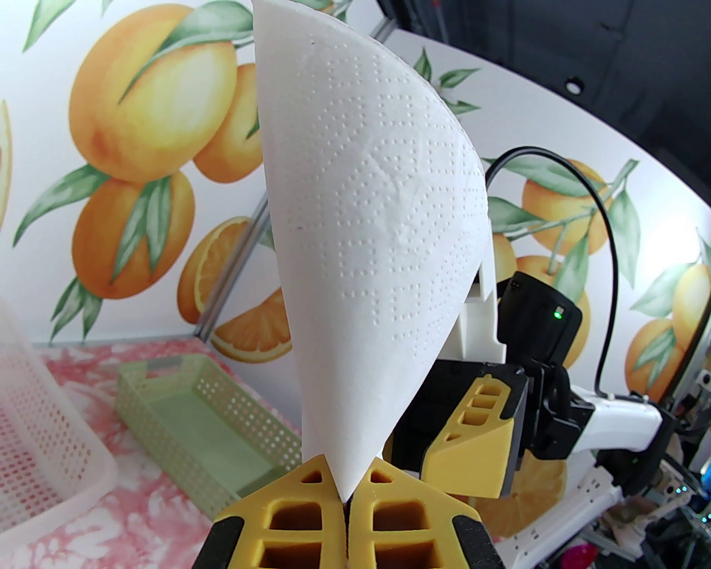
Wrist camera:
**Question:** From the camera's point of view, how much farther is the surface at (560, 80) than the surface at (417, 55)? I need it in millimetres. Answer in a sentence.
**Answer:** Taking the surface at (417, 55) as the reference, the surface at (560, 80) is farther away by 2032 millimeters.

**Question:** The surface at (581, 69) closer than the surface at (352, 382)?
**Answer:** no

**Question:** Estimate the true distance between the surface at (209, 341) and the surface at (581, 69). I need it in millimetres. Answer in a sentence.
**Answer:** The Euclidean distance from the surface at (209, 341) to the surface at (581, 69) measures 3612 millimeters.

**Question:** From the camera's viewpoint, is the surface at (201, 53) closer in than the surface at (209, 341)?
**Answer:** yes

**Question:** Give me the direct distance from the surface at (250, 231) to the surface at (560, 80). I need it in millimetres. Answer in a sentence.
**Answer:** Taking depth into account, the surface at (250, 231) and the surface at (560, 80) are 3596 millimeters apart.

